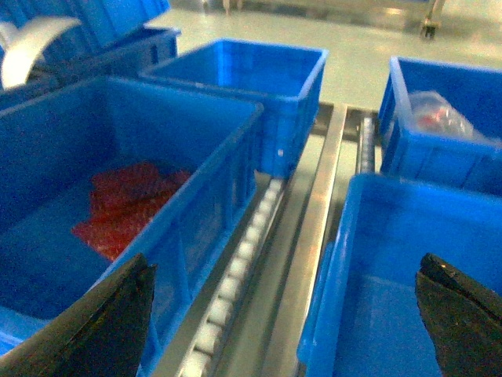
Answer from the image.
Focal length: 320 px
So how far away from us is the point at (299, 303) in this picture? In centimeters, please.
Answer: 41.6
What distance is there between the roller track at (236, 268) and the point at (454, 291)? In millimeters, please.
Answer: 384
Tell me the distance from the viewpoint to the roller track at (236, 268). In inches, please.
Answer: 17.7
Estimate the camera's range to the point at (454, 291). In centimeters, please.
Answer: 8.3
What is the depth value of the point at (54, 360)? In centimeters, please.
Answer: 6.1
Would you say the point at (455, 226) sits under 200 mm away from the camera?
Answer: No.
